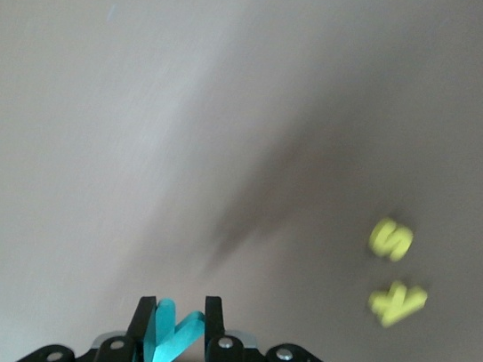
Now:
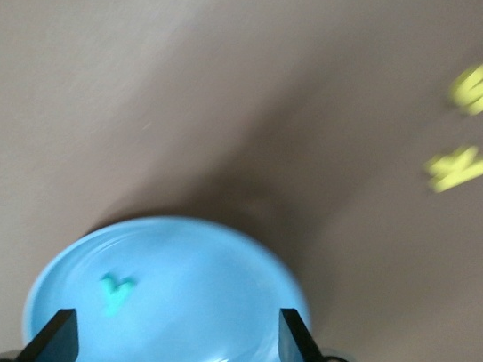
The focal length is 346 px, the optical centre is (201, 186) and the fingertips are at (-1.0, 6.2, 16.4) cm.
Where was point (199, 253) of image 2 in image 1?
out of view
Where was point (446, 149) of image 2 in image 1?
[381, 287]
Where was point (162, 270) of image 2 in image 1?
out of view
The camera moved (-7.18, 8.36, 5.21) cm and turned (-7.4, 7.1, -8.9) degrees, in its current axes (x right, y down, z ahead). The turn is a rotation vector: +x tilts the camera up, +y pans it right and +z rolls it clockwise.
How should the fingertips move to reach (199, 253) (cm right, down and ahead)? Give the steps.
In image 1: out of view, so can't triangulate
Depth by eye ≈ 23.9 cm
Right of the camera = (x − centre x) × depth / focal length = (199 − 201) × 23.9 / 346 = -0.1 cm
Down from the camera = (y − centre y) × depth / focal length = (253 − 186) × 23.9 / 346 = 4.6 cm
From the fingertips = (right, down, depth) − fingertips = (-0.1, 4.6, 23.9) − (-1.0, 6.2, 16.4) = (0.9, -1.6, 7.5) cm
Is that point where the fingertips would close? no
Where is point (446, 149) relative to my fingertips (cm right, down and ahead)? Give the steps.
In image 1: (381, 287)
Lens distortion: small
Corrected for the turn = (381, 287) rotated by (7.4, -7.1, 8.9) degrees = (312, 257)
Disparity in x = 312 − 446 = -134 px
Pixels from centre = 312 − 201 = 111 px
Depth = (focal length × move right − pixels from centre × move ahead) / disparity = (346 × (-7.18) − 111 × 5.21) / (-134) = (-2484.28 − 578.31) / (-134) = -3062.59 / (-134) = 22.9 cm
Right of the camera ≈ 16.5 cm
Down from the camera ≈ -2.5 cm
From the fingertips = (right, down, depth) − fingertips = (16.5, -2.5, 22.9) − (-1.0, 6.2, 16.4) = (17.5, -8.7, 6.5) cm
Is that point where the fingertips would close? no
